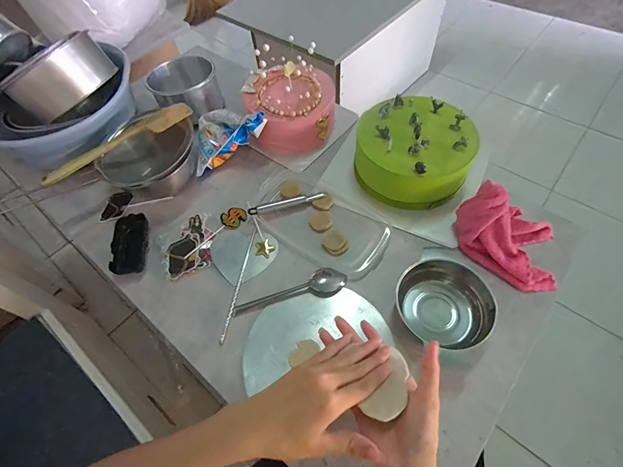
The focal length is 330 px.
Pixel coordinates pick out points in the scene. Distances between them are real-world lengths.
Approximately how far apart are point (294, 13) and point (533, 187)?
1089 millimetres

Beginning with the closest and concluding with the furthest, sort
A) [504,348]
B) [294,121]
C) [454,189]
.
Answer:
[504,348] → [454,189] → [294,121]

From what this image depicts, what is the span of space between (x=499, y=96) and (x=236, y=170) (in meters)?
1.366

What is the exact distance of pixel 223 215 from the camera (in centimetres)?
58.8

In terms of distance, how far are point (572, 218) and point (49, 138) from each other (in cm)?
147.0

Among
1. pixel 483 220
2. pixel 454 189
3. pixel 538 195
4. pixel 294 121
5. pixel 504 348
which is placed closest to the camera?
pixel 504 348

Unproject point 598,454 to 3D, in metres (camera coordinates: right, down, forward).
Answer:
(0.661, 0.508, 0.761)

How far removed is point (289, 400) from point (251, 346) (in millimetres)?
192

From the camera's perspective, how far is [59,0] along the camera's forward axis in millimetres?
811

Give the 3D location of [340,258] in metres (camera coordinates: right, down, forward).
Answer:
(0.047, 0.040, 0.536)

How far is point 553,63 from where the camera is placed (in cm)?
160.4

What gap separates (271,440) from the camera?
275 mm

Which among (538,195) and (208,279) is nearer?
(208,279)

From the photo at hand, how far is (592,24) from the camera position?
1.812 meters

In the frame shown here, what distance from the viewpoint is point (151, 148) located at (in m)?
0.607

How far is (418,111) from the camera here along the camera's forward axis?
0.589 metres

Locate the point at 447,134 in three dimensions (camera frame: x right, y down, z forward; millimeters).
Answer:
(229, -167, 556)

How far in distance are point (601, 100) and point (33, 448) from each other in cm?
219.3

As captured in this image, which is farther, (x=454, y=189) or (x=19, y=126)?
(x=19, y=126)

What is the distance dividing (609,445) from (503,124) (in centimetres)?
115.9

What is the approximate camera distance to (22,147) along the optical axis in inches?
22.36

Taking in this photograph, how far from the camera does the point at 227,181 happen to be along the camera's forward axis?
2.083ft

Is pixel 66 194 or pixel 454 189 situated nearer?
pixel 454 189
